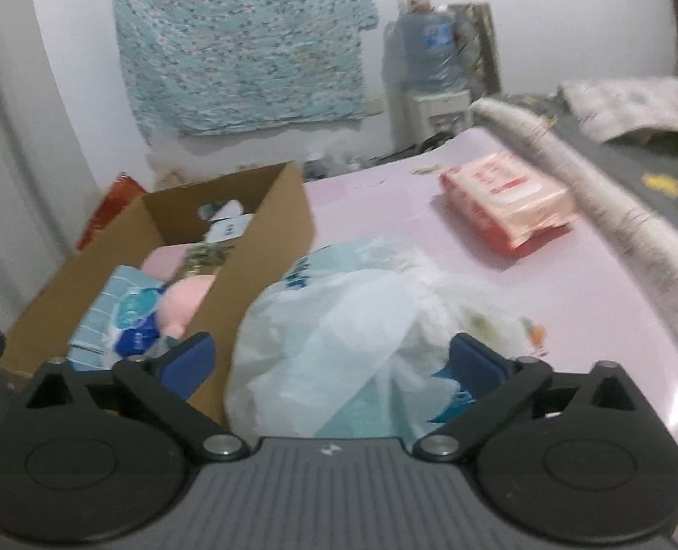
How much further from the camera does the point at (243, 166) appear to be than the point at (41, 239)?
64 cm.

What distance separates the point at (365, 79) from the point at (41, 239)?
179 cm.

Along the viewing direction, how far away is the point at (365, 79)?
167 cm.

